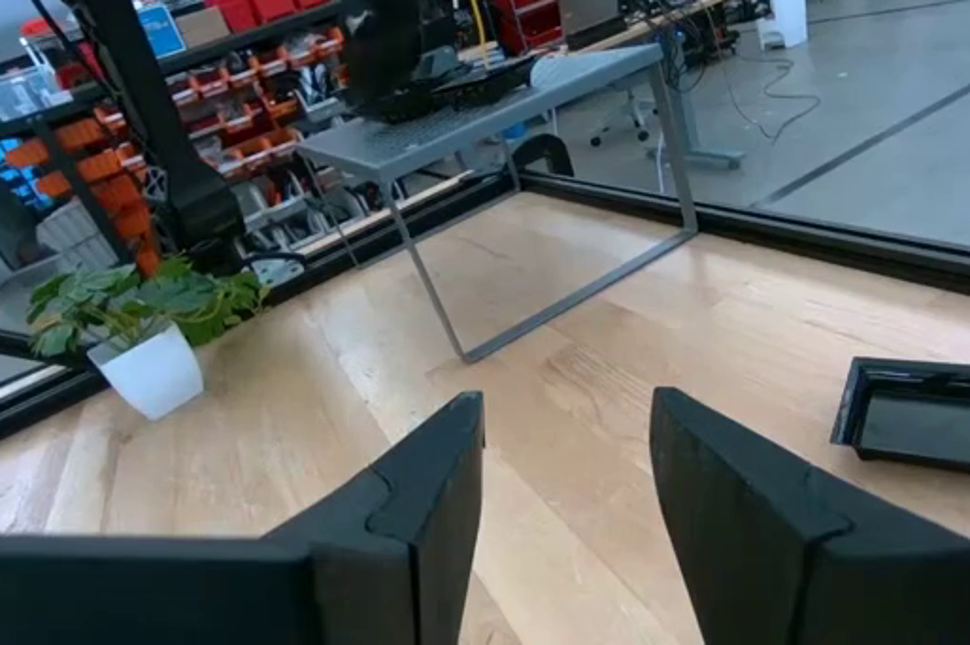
Moving straight along its axis, the tool tip reaches the level of the small square black plate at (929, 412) after 13.8 centimeters.
Relative to the end effector, the small square black plate falls on the right.
In image space, the end effector points at the small square black plate after moving down.
